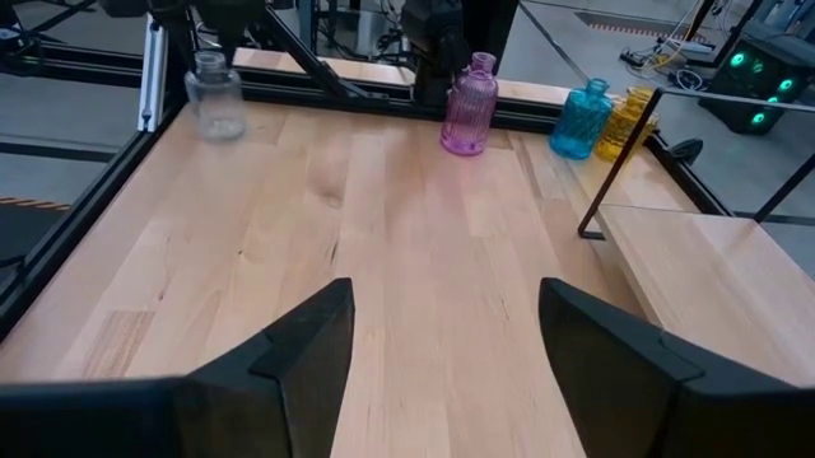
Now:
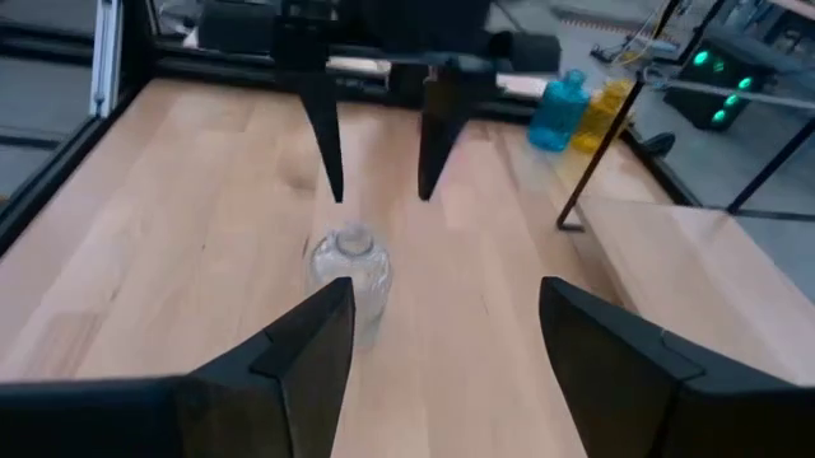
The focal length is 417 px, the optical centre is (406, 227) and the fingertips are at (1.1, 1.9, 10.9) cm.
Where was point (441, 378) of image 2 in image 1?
[460, 379]
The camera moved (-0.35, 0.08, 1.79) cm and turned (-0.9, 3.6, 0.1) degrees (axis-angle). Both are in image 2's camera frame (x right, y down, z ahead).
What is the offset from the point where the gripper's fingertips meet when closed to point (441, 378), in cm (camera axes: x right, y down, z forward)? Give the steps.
Same point in image 1: (460, 379)
Lens distortion: small
Corrected for the turn = (460, 379) rotated by (0.9, -3.6, -0.1) degrees = (434, 371)
Parallax in x = 434 - 441 = -7 px, too small to triangulate
Depth ~ 31.6 cm
Right of the camera = (x - centre x) * depth / focal length = (441 - 406) * 31.6 / 417 = 2.7 cm
Down from the camera = (y - centre y) * depth / focal length = (378 - 227) * 31.6 / 417 = 11.4 cm
From the fingertips = (right, down, depth) - fingertips = (2.7, 11.4, 31.6) - (1.1, 1.9, 10.9) = (1.6, 9.5, 20.7) cm
Between the fingers? no
